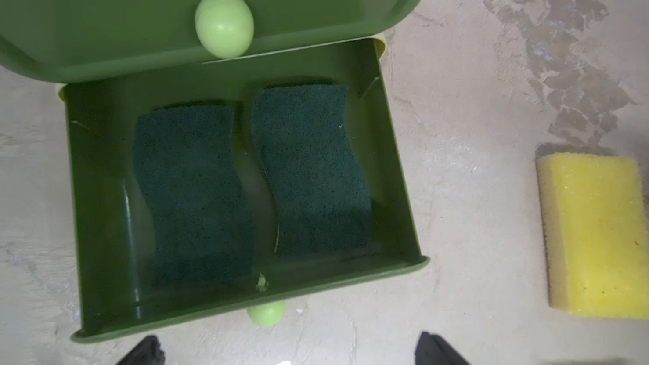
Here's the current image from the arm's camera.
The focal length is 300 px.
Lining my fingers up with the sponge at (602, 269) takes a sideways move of 9.0 in right.
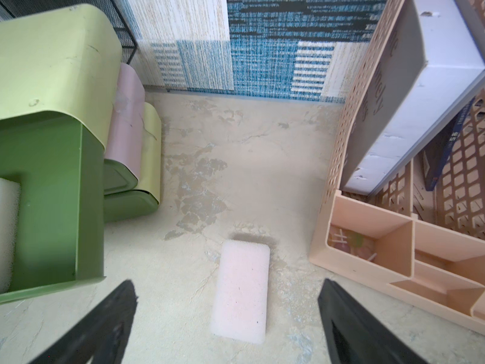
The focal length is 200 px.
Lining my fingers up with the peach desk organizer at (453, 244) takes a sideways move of 9.9 in right.
